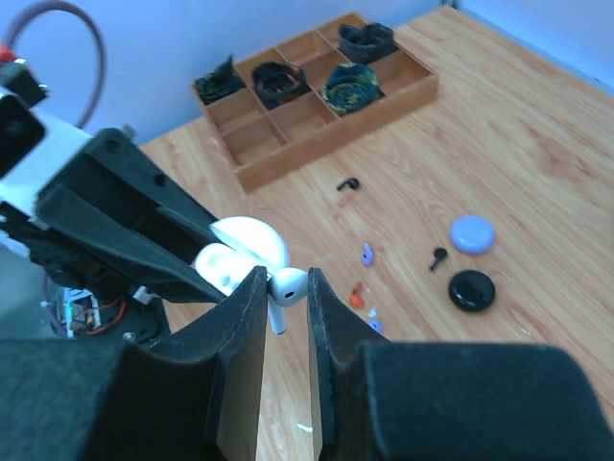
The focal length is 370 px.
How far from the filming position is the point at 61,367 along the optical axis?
0.107ft

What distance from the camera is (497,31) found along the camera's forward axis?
0.692 meters

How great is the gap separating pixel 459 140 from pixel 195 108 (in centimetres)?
48.2

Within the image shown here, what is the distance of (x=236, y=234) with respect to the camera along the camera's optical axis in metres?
0.182

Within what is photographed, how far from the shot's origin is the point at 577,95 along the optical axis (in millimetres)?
558

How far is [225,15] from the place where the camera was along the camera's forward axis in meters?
0.625

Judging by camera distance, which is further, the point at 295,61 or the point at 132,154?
the point at 295,61

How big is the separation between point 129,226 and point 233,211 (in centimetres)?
31.7

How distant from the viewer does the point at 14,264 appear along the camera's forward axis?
567 mm

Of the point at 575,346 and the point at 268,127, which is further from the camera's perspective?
the point at 268,127

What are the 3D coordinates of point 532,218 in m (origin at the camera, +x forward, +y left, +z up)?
(0.459, -0.284, 0.012)

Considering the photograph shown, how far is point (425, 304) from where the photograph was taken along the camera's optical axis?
424 mm

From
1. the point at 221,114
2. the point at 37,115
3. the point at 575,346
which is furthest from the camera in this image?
the point at 221,114

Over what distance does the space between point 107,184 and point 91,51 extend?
1.573ft

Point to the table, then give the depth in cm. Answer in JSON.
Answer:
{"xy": [537, 154], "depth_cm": 51.1}

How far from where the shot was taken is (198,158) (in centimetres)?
63.0

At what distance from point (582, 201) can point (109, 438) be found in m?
0.564

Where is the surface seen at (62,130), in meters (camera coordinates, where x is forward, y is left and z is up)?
(0.217, 0.142, 0.058)
